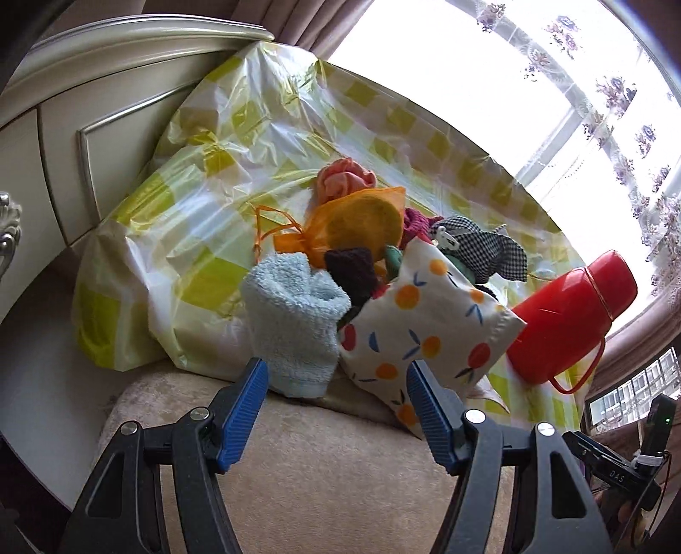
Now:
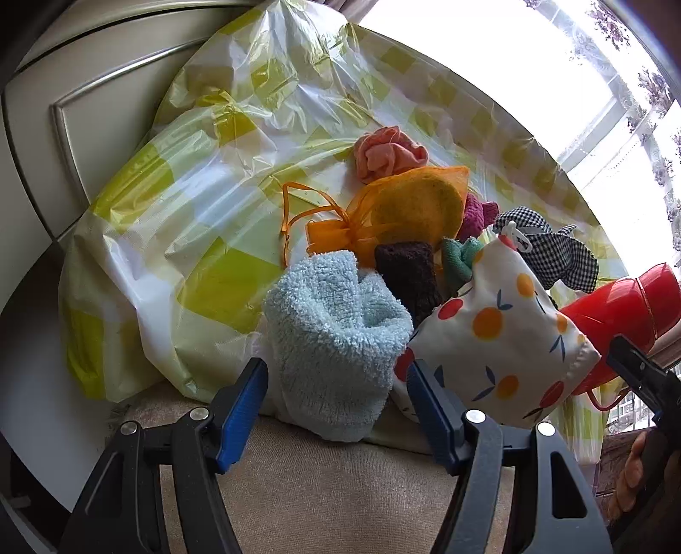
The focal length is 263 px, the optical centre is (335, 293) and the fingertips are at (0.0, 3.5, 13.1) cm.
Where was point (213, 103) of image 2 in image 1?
[202, 142]
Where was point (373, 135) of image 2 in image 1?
[331, 166]
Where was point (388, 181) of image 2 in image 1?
[335, 202]
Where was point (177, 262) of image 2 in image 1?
[175, 264]
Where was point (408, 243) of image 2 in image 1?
[352, 249]
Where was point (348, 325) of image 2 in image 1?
[297, 295]
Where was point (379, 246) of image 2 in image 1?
[328, 251]
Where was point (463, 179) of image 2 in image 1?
[401, 197]
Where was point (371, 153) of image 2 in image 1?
[328, 181]
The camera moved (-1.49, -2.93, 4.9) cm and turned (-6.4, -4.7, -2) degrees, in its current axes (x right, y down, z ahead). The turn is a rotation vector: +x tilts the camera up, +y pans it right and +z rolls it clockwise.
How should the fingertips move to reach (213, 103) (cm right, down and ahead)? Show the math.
Same point in image 1: (202, 142)
Lens distortion: too large to triangulate
Depth by eye ≈ 14.6 cm
Right of the camera ≈ -9.4 cm
Down from the camera ≈ -14.6 cm
From the fingertips = (right, down, depth) − fingertips = (-9.4, -14.6, 14.6) − (0.0, 3.5, 13.1) = (-9.4, -18.1, 1.5) cm
Between the fingers? no
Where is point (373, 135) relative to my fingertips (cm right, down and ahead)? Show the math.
Same point in image 1: (331, 166)
Lens distortion: too large to triangulate
Depth by eye ≈ 23.4 cm
Right of the camera ≈ 3.9 cm
Down from the camera ≈ -16.3 cm
From the fingertips = (right, down, depth) − fingertips = (3.9, -16.3, 23.4) − (0.0, 3.5, 13.1) = (3.9, -19.8, 10.3) cm
Between the fingers? no
